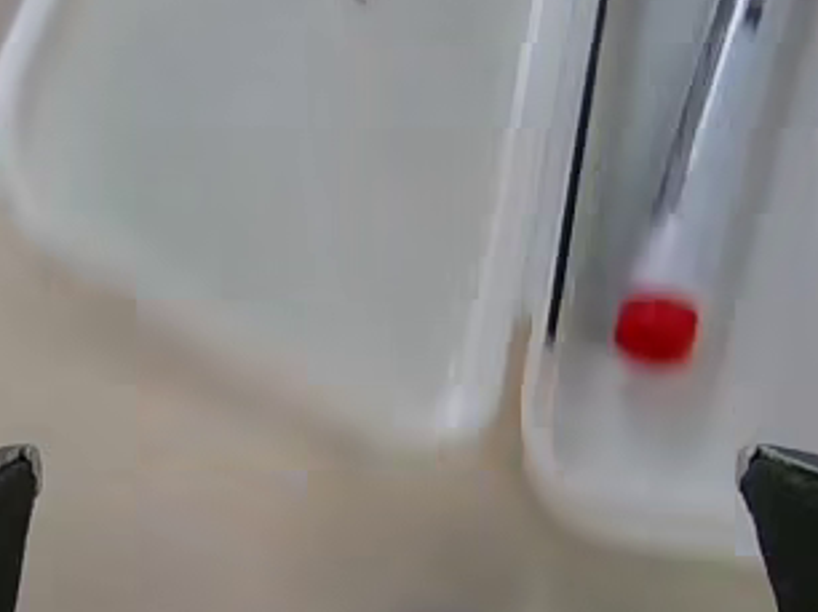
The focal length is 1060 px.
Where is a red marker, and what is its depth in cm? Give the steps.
Pixel: (672, 281)
Edge pixels: (691, 83), (762, 105)
Apparent size = √((762 − 691)² + (105 − 83)²) = 74 px
Physical size ≈ 1.4 cm
Distance from the camera = focal length × physical size ÷ apparent size = 1060 × 1.4 ÷ 74 = 20.1 cm
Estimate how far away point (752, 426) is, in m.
0.176
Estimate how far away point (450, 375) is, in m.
0.183
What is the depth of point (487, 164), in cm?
19.6
